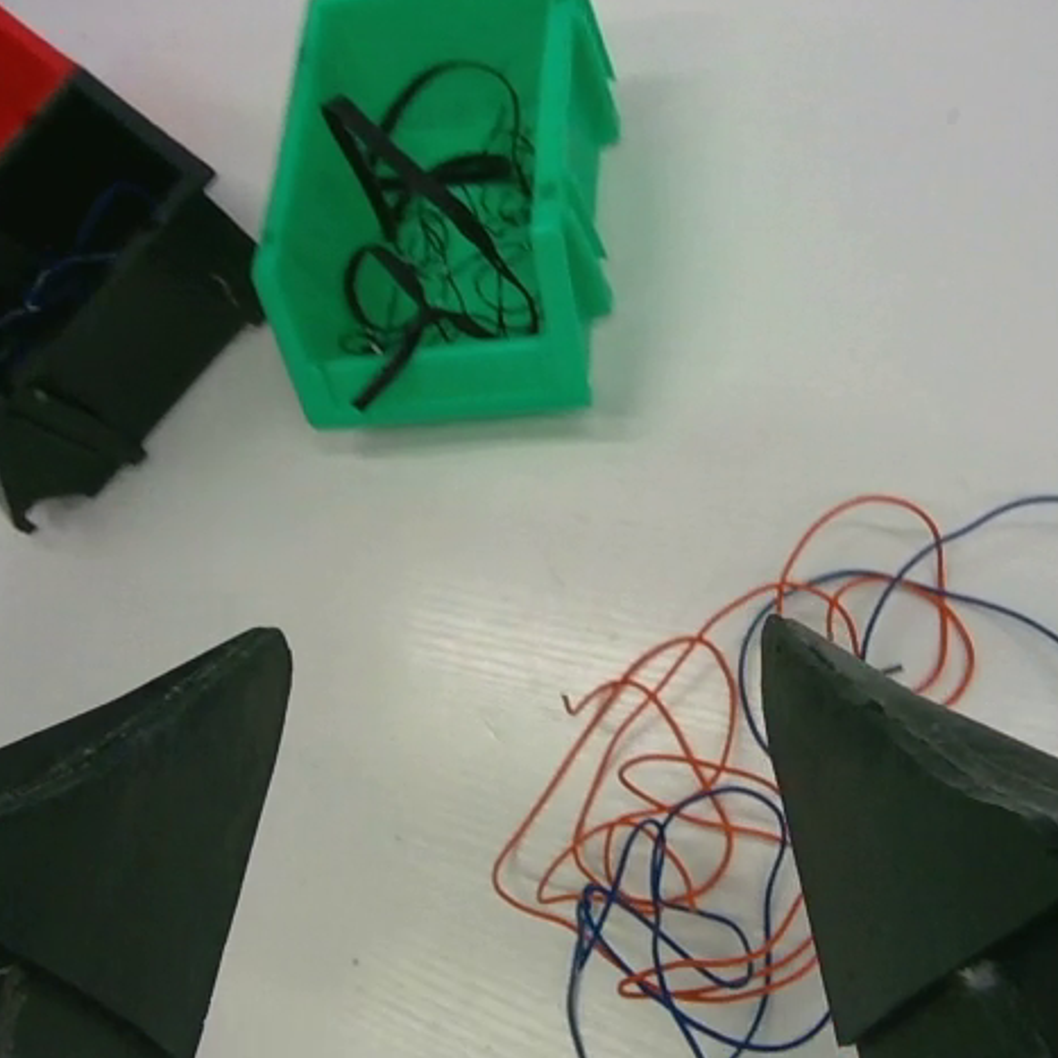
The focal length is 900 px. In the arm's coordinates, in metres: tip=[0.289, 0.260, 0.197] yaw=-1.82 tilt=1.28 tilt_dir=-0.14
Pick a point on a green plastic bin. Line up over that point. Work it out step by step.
Green plastic bin: at (374, 35)
Where the gripper would land: (709, 771)
Offset right in the picture: about -0.104 m
Offset up in the picture: about 0.296 m
Picture right, in the arm's axes = (cos(yaw), sin(yaw)) = (cos(-1.82), sin(-1.82)) = (-0.247, -0.969)
Picture up, in the arm's axes = (-sin(yaw), cos(yaw)) = (0.969, -0.247)
Move = offset right * picture right + offset up * picture up = -0.104 * (-0.247, -0.969) + 0.296 * (0.969, -0.247) = (0.313, 0.028) m
New position = tip + move = (0.289, 0.260) + (0.313, 0.028) = (0.602, 0.288) m
Distance to move = sqrt(0.313^2 + 0.028^2) = 0.314 m
Lined up before moving (within 0.02 m)? 0.314 >= 0.02, so no
